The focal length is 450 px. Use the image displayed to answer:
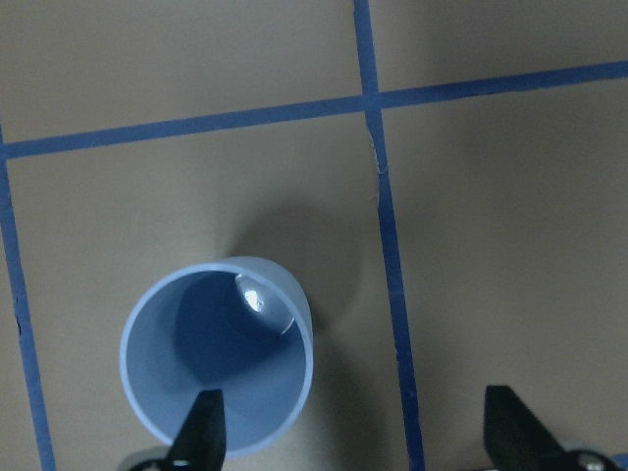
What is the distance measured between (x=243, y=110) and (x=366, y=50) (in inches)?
3.08

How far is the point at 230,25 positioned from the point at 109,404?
241 mm

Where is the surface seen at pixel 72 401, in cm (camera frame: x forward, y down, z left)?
(28.2, 10.4, 15.3)

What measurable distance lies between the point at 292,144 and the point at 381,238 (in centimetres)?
7.6

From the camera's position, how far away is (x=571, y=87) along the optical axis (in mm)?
255

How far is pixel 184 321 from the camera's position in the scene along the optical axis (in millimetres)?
244

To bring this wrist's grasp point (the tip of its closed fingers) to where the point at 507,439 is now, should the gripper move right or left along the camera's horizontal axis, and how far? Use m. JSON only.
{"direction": "right", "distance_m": 0.042}

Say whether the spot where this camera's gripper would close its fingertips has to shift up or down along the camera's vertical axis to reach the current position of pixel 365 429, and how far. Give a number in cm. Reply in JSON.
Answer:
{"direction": "down", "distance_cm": 5.9}

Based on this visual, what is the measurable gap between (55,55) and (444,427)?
32.1cm

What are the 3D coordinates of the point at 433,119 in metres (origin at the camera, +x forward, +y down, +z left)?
(0.260, -0.066, -0.066)

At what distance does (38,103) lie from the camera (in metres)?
0.271

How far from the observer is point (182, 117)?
0.267m

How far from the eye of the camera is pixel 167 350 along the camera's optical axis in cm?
22.3

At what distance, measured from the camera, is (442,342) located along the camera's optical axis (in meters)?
0.268

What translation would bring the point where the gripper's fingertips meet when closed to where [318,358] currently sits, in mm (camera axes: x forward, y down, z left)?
(113, 16, 12)

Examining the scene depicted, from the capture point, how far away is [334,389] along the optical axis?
27.4 centimetres

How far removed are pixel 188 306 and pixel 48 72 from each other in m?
0.165

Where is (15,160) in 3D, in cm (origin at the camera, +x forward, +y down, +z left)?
(27.4, -4.5, 18.4)

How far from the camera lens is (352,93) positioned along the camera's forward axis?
0.261 m

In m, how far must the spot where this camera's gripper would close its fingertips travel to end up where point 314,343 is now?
0.113

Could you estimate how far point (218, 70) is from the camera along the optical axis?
264 millimetres

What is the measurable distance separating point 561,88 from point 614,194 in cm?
6.7
